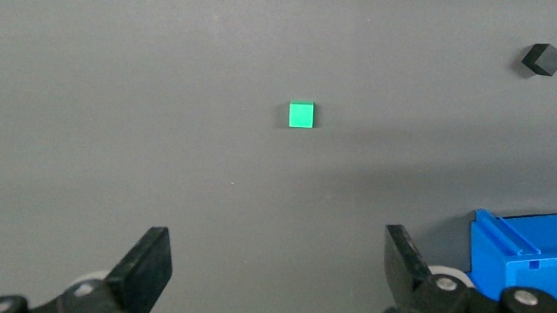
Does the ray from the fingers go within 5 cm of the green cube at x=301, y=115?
yes
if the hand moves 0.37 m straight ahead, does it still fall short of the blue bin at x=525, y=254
no
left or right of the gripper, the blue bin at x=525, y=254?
Right, as far as I can tell.
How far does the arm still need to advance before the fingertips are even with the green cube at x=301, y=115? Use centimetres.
That'd be 40 cm.
